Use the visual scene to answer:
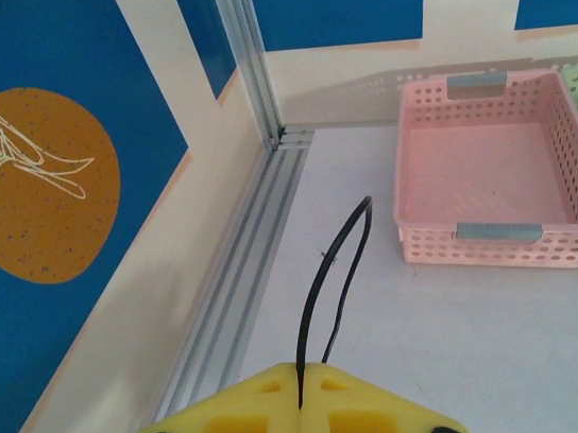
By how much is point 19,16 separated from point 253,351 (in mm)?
379

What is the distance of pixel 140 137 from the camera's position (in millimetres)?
463

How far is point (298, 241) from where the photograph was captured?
57.2cm

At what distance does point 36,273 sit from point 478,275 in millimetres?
447

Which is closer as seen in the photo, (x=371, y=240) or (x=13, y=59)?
(x=13, y=59)

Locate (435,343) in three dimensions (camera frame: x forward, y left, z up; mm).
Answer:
(433, -154, -134)

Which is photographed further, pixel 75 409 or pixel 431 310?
pixel 431 310

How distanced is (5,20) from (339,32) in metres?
0.460

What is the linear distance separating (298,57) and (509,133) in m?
0.350

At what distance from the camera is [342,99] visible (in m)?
0.730

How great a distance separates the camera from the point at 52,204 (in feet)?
1.164

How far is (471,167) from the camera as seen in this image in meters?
0.589

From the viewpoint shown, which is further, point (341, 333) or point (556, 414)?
point (341, 333)

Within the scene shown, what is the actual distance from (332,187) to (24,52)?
1.357 feet

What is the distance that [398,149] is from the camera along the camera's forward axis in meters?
0.533

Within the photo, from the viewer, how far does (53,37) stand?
0.354m

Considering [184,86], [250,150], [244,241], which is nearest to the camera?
[184,86]

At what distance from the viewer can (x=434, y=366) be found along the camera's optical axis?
41.7cm

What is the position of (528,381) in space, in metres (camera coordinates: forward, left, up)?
(0.387, -0.229, -0.158)

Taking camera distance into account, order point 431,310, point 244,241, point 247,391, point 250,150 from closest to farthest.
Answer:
point 247,391 < point 431,310 < point 244,241 < point 250,150

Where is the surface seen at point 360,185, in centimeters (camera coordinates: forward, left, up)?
(62.1, -10.7, 4.6)

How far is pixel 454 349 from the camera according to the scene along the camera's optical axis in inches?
16.69

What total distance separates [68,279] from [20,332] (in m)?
0.058
